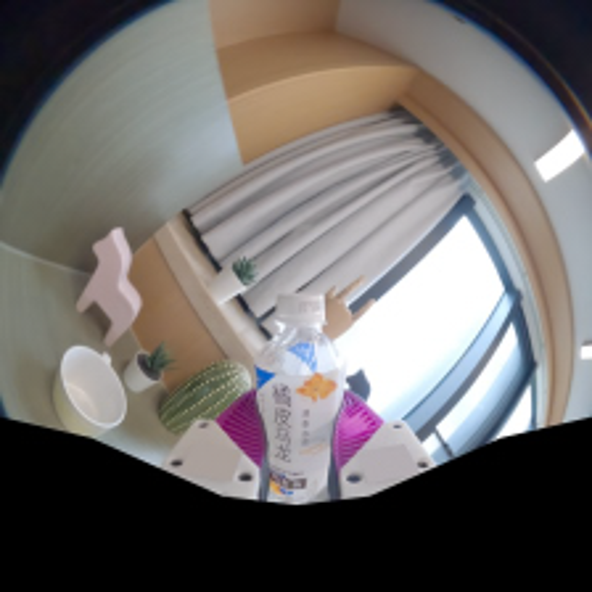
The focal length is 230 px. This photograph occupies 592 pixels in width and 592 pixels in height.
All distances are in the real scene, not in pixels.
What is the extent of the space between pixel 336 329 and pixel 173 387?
1.231 feet

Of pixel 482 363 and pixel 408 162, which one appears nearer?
pixel 408 162

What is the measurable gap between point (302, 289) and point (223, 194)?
0.406 m

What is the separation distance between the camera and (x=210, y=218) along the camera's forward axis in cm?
64.5

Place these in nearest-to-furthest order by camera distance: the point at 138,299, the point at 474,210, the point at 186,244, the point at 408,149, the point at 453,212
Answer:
the point at 138,299, the point at 186,244, the point at 408,149, the point at 453,212, the point at 474,210

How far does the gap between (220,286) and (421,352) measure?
1.101m

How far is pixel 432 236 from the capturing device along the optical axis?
3.256ft

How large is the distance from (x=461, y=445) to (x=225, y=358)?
1660mm

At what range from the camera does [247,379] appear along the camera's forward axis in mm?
337

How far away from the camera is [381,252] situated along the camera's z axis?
0.799 meters

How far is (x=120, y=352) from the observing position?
320mm

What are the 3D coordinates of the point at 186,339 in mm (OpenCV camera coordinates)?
(-210, 85, 401)

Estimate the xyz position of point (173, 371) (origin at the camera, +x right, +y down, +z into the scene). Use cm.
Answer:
(-24.6, 15.1, 39.5)

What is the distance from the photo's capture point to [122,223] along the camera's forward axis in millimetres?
318

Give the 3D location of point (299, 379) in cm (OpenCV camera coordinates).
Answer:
(0.2, 3.8, 10.0)

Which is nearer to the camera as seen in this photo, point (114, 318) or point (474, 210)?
point (114, 318)

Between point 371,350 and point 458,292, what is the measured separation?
65.6 centimetres

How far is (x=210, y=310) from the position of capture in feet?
1.330

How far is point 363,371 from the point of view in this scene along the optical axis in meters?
0.489

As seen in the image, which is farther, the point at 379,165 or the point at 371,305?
the point at 379,165

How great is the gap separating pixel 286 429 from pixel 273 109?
0.874m

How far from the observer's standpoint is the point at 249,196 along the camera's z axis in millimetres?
679

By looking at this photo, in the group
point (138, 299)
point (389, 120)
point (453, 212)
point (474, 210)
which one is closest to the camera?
point (138, 299)
